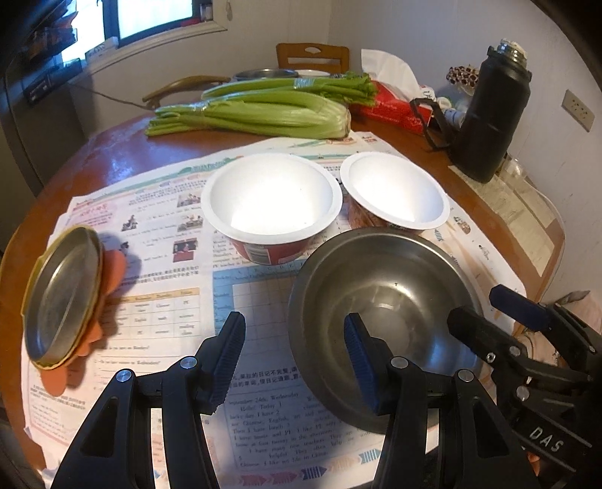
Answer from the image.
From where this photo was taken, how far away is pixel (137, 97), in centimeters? Around 81.8cm.
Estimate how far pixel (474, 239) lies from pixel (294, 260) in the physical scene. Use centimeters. I'd say 23.3cm.
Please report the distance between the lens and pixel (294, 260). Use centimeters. Around 19.8cm.
